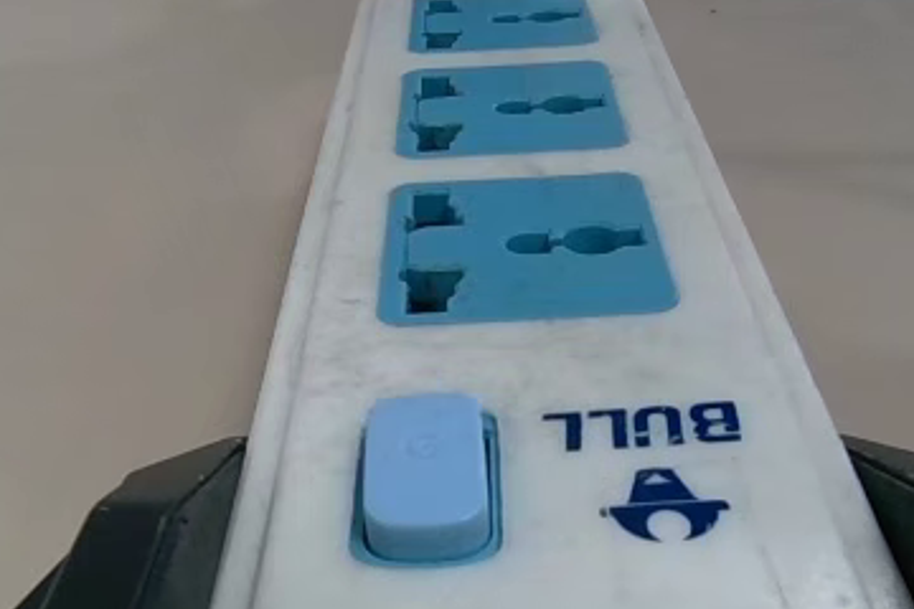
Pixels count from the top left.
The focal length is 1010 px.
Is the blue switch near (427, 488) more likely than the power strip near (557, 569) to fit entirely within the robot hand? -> yes
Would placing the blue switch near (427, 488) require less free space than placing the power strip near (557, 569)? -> yes
